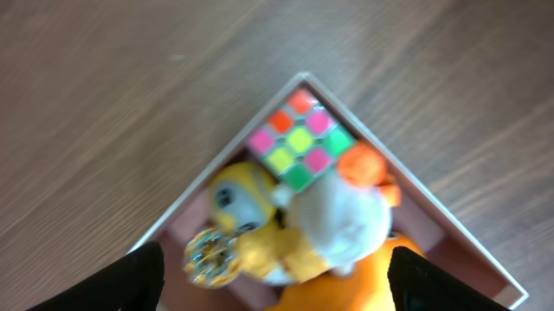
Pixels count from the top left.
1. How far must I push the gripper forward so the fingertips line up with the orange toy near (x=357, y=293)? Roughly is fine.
The along-axis distance from the fingertips to the orange toy near (x=357, y=293) works out to 0.07 metres.
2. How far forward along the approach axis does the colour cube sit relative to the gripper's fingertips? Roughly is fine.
The colour cube lies ahead of the gripper tips, along the gripper axis, by 0.12 metres.
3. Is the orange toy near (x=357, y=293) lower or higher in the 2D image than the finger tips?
In the 2D image, the orange toy near (x=357, y=293) appears lower than the finger tips.
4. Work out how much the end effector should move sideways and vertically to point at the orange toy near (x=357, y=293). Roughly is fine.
Lining the jaws up with the orange toy near (x=357, y=293) requires a translation of 0.06 metres to the right and 0.11 metres down.
